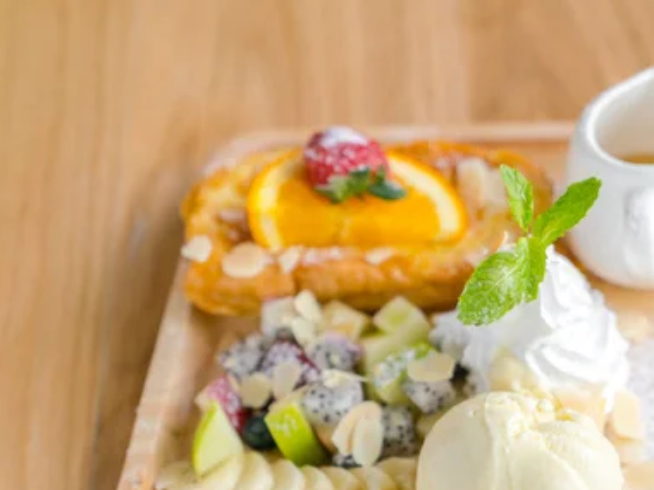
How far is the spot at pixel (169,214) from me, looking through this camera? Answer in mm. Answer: about 685 mm
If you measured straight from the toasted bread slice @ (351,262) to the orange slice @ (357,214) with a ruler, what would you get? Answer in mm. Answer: about 18 mm
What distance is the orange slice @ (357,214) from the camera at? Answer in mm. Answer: about 618 mm
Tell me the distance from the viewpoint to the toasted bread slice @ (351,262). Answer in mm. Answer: about 614 mm
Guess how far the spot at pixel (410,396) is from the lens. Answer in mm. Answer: about 586 mm
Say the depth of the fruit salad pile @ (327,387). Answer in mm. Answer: about 586 mm
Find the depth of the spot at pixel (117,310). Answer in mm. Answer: about 652 mm
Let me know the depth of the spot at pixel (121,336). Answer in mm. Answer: about 644 mm
